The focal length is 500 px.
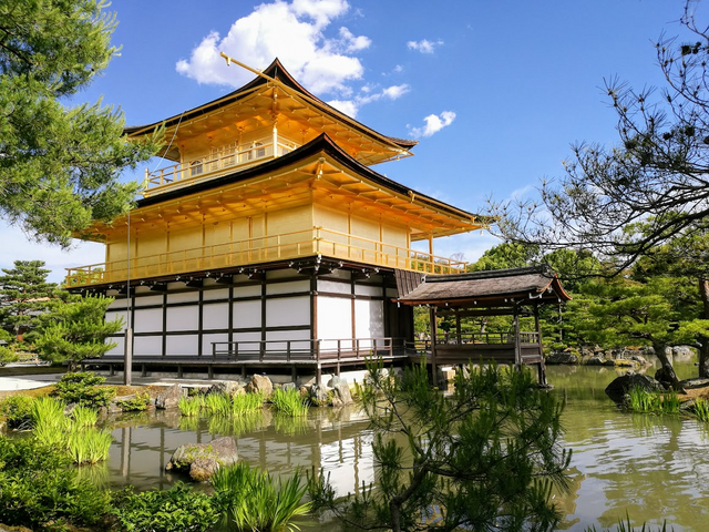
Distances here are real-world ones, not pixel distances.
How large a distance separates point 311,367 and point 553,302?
8.06 meters

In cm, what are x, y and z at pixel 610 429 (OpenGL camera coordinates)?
(519, -331, -1006)

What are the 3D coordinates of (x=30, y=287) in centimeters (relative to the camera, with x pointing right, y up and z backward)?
(-2225, -148, -3416)

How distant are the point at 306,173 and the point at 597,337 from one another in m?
10.5

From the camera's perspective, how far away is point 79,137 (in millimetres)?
7586

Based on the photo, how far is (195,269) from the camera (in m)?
18.2

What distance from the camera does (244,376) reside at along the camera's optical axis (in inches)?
655

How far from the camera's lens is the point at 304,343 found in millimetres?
16359

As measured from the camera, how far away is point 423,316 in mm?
31938

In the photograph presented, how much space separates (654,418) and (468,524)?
916cm

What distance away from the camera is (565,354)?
30844mm

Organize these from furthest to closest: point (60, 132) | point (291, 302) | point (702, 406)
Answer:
point (291, 302)
point (702, 406)
point (60, 132)

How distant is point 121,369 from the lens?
830 inches

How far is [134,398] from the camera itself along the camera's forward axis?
13.4 m

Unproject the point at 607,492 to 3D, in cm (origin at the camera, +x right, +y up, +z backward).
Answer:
(319, -286, -627)

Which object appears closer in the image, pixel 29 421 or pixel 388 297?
pixel 29 421

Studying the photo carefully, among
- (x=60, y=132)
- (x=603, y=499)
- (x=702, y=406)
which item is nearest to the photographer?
(x=603, y=499)

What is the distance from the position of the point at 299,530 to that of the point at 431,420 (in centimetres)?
239

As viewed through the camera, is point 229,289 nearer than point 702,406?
No

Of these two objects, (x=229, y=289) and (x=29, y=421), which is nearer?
(x=29, y=421)

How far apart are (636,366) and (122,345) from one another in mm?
26787

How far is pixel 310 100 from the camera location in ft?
63.1

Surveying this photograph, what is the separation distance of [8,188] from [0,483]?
159 inches
